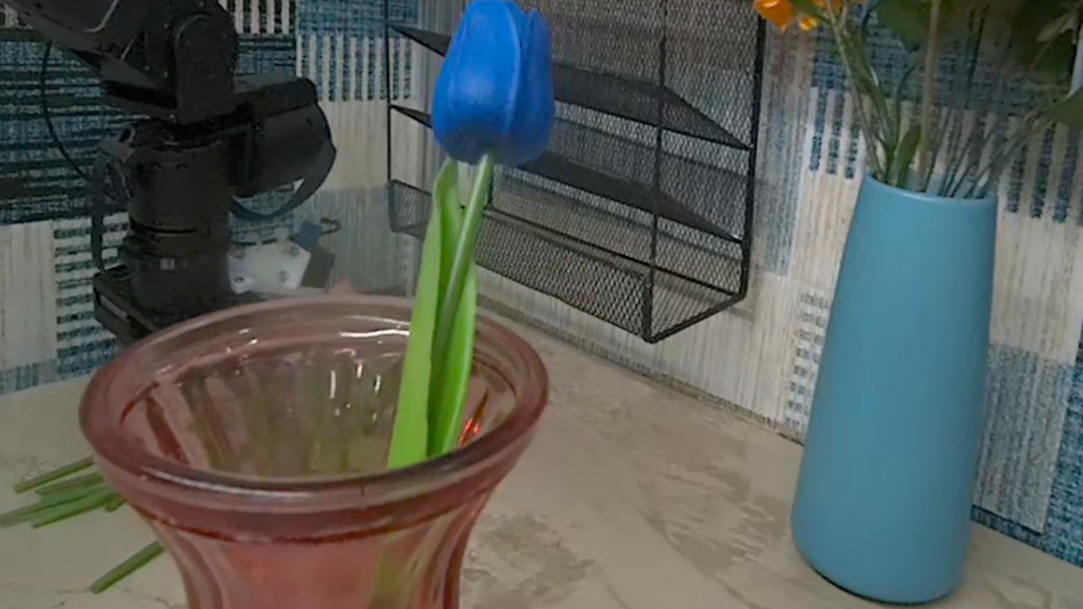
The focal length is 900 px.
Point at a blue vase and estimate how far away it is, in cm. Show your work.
Position in the image: (903, 361)
Edge pixels: (869, 597), (933, 197)
Span in the image = √((933 − 869)² + (597 − 197)²) = 405 px
True span ≈ 21.1 cm
Depth = focal length × true span ÷ span in the image = 900 × 21.1 ÷ 405 = 46.9 cm
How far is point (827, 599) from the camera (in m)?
0.501
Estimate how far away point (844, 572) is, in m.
0.501
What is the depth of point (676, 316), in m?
0.773
